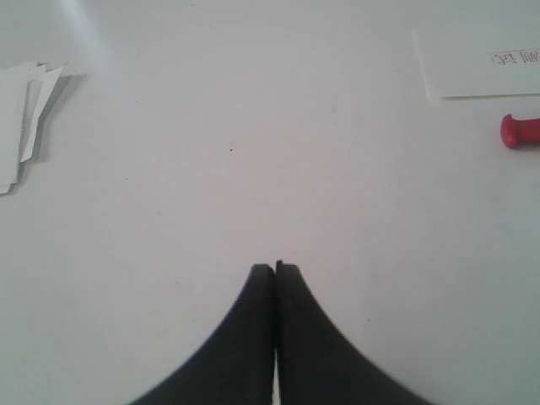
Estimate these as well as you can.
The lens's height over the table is 0.21m.
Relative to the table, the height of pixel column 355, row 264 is 0.00m.
